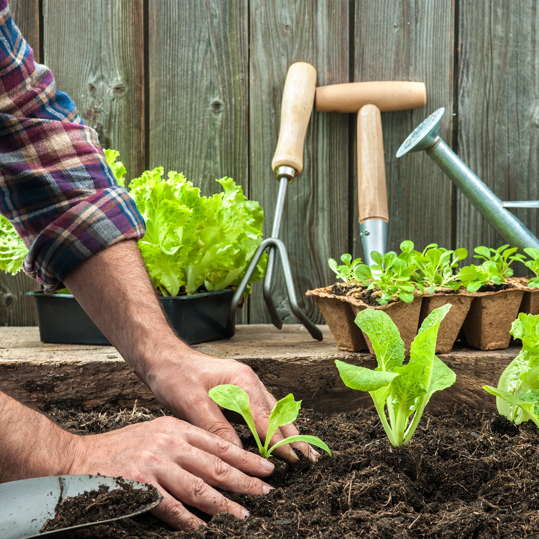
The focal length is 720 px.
**Sanity check: how long is the rolled-up shirt cuff really in millimeters? Roughly is fine.**
126 mm

**How far is it from the rolled-up shirt cuff @ 83,235 over to the black plastic plant pot @ 176,309 in millimeters? Roughly is fine.**
172 mm

